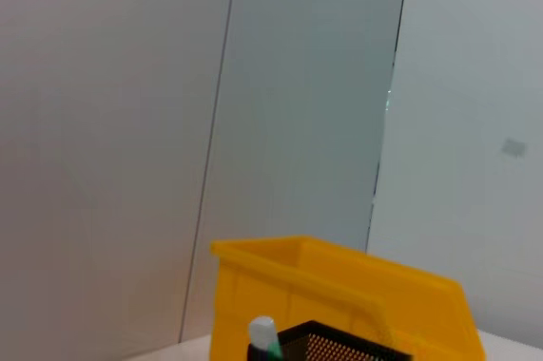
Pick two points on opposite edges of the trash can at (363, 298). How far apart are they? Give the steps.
Real size ~ 22.3 cm
Edge pixels: (215, 298), (465, 298)
Size in the image = 465 - 215 = 250 px
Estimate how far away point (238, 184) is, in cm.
64.6
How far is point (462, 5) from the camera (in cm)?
91.0
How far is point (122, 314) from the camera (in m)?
0.531
